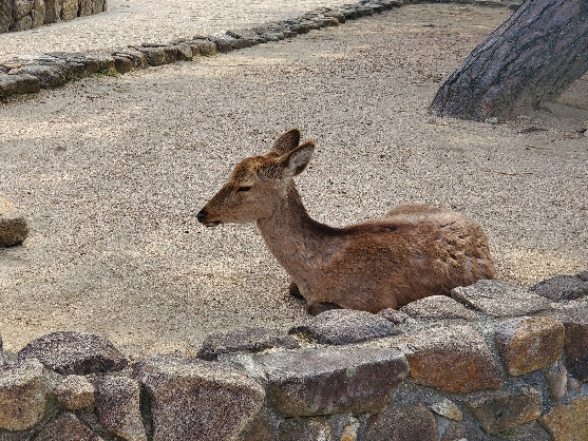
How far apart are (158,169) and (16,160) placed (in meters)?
1.05

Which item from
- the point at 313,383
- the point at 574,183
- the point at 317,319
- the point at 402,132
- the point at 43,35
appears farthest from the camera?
the point at 43,35

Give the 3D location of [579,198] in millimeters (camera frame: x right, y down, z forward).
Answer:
(1921, -147, 6383)

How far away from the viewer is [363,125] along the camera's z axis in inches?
319

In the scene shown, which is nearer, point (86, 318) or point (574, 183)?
point (86, 318)

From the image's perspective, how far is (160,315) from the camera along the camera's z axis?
442 centimetres

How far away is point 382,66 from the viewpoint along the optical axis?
10.6 m

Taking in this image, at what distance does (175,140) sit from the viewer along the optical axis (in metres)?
7.41

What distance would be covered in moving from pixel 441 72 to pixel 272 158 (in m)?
6.39

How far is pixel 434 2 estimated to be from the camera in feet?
56.1

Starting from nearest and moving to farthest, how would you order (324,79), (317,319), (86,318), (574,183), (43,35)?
(317,319) → (86,318) → (574,183) → (324,79) → (43,35)

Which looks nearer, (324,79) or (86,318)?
(86,318)

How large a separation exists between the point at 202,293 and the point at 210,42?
6986 mm

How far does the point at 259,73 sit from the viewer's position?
1011cm

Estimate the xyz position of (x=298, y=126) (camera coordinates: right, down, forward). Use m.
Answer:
(0.04, -0.80, 7.93)

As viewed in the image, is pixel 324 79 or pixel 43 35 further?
pixel 43 35

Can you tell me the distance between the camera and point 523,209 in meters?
6.12

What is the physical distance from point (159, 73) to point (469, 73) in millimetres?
3345

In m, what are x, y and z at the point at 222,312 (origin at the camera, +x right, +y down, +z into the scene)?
(-0.34, 0.44, 4.52)

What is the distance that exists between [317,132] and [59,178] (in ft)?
7.58

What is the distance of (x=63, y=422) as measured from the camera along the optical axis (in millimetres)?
2731

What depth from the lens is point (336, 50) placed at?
38.3ft

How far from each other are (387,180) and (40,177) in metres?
2.40
